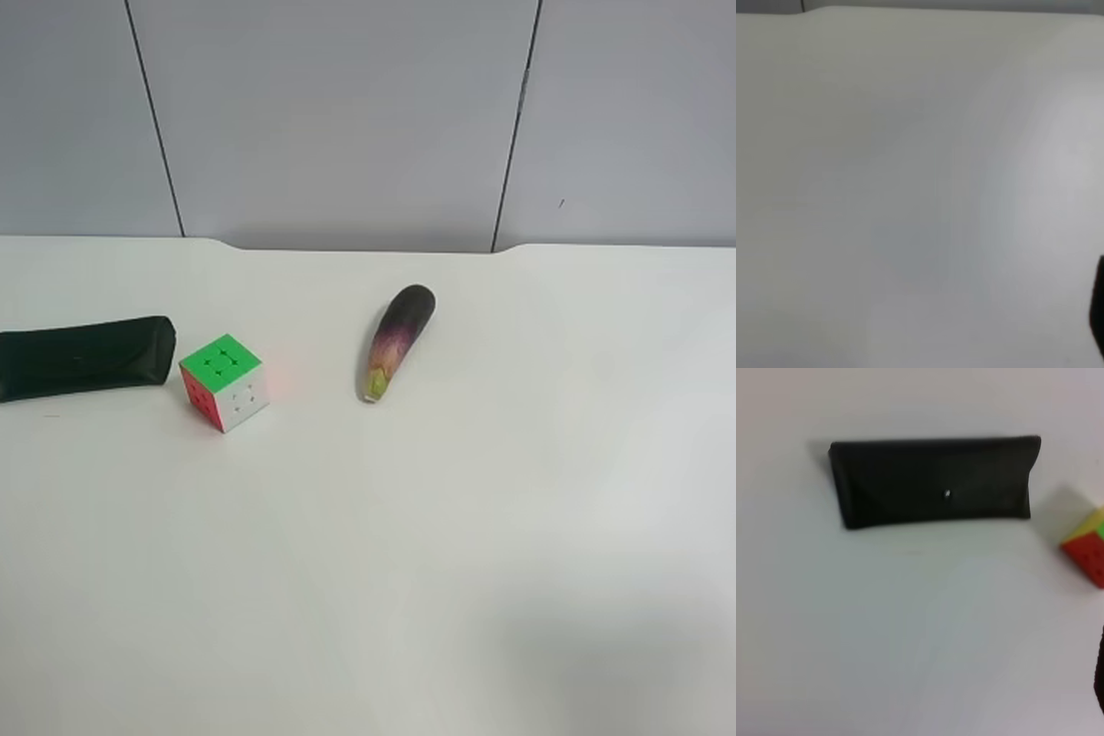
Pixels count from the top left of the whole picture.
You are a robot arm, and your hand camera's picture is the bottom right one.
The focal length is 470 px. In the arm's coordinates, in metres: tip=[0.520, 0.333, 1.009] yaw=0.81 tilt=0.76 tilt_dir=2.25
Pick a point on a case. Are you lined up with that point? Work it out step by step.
Case: pixel (933, 480)
Going straight down, the gripper lands at: (858, 699)
Offset right in the image ~ 0.058 m
Offset up in the image ~ 0.163 m
Image right, in the arm's axes = (cos(yaw), sin(yaw)) = (cos(0.81), sin(0.81)) = (0.689, 0.724)
Image up, in the arm's axes = (-sin(yaw), cos(yaw)) = (-0.724, 0.689)
Move = offset right * image right + offset up * image up = 0.058 * (0.689, 0.724) + 0.163 * (-0.724, 0.689) = (-0.078, 0.154) m
Goal = tip + move = (0.520, 0.333) + (-0.078, 0.154) = (0.442, 0.487) m
Distance to move = sqrt((-0.078)**2 + 0.154**2) = 0.173 m
Lined up (within 0.02 m)? 0.173 >= 0.02, so no
